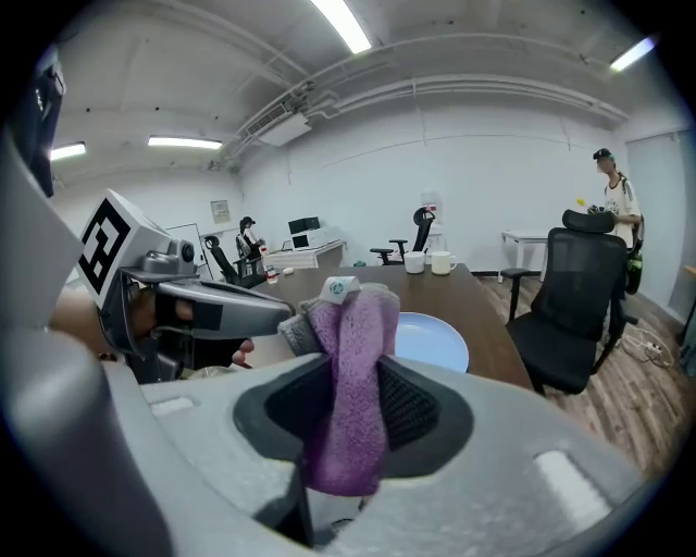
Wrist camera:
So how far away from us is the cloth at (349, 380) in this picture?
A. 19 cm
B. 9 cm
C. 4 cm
B
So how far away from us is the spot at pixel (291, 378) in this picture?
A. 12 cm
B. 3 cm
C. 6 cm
C
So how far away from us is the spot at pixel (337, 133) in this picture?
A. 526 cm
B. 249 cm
B
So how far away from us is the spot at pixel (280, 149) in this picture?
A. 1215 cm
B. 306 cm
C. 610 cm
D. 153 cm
B
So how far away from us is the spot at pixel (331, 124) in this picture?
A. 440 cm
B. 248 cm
B
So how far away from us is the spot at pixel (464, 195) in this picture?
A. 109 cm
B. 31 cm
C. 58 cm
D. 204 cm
D
